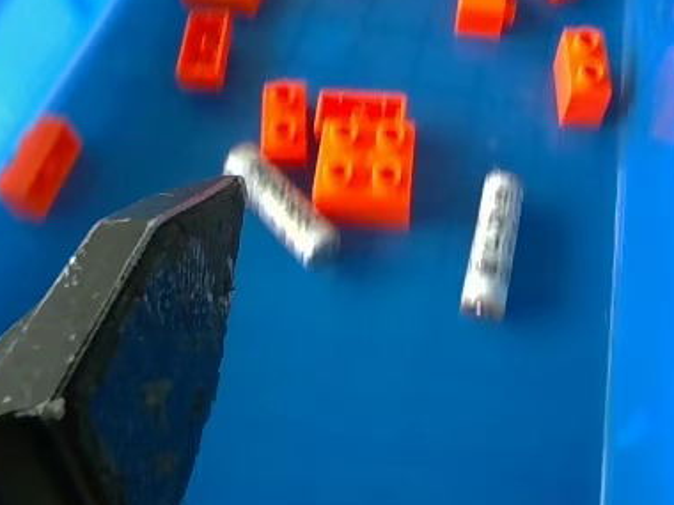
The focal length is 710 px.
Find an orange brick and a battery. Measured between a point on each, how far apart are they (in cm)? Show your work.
Orange brick: pixel (580, 69), depth ≈ 24.0 cm
Battery: pixel (502, 195), depth ≈ 22.1 cm
Difference across the image ≈ 5.1 cm
Depth difference = 24.0 - 22.1 = 1.9 cm
Straight-line distance = √(difference across the image² + depth difference²) = √(5.1² + 1.9²) = 5.4 cm
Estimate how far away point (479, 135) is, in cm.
24.9
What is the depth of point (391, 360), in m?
0.203
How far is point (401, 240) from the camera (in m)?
0.225
